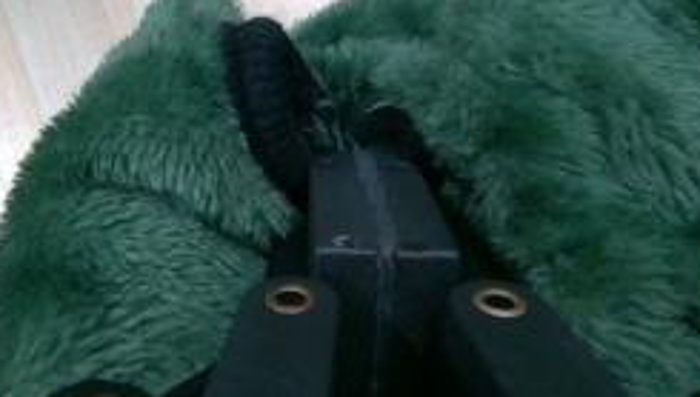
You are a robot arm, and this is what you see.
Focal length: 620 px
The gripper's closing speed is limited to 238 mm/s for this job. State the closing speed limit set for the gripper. The gripper's closing speed limit is 238 mm/s.
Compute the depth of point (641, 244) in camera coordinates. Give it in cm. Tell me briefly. Point (641, 244) has a depth from the camera of 8.5 centimeters.
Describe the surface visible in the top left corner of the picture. It is a pale, light-coloured surface that looks like wood.
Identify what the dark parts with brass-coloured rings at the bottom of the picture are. They are the black fingers of the gripper.
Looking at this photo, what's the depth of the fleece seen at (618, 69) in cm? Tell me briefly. From the viewpoint of this photo, the fleece seen at (618, 69) is 10.5 centimeters away.
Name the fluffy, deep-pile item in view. A green plush fabric item
